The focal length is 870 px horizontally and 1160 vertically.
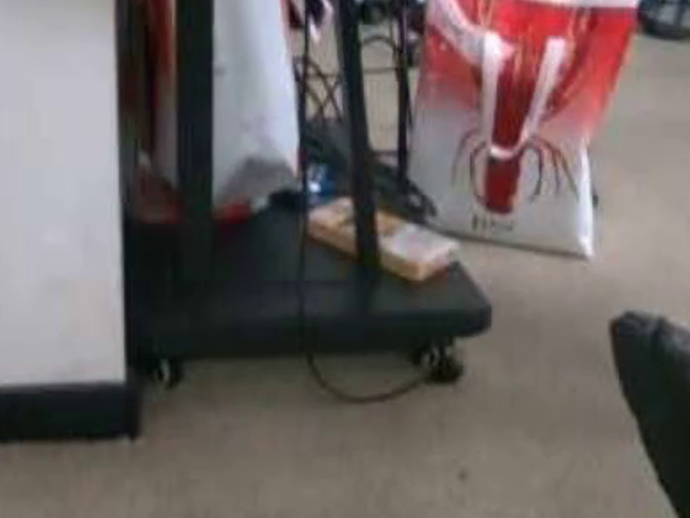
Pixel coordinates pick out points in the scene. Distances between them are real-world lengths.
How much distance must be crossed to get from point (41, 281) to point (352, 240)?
408 mm

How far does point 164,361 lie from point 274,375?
130 millimetres

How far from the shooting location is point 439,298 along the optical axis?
101.9cm

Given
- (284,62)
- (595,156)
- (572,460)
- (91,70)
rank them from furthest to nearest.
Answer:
(595,156) → (284,62) → (572,460) → (91,70)

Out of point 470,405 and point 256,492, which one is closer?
point 256,492

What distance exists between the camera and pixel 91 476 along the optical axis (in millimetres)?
812

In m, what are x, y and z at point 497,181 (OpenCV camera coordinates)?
(0.218, -0.083, 1.338)

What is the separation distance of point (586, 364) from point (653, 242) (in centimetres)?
41.7

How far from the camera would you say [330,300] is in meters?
0.990

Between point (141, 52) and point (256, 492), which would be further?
point (141, 52)

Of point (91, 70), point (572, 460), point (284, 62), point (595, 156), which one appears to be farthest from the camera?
point (595, 156)

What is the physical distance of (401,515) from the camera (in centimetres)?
82.0

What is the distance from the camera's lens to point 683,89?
7.599 feet

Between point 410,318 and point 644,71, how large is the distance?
1.671 m

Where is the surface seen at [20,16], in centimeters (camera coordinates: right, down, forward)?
(-28.8, -16.2, 73.9)

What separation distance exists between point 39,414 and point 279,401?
0.868 feet

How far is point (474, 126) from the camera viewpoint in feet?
4.331

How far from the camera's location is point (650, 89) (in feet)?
7.530

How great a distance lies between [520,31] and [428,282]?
39.8 cm

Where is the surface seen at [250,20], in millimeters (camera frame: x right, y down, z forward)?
(-112, -207, 1015)

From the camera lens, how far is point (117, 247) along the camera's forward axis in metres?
0.822

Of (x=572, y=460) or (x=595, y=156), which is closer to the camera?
(x=572, y=460)

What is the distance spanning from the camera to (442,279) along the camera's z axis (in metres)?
1.050
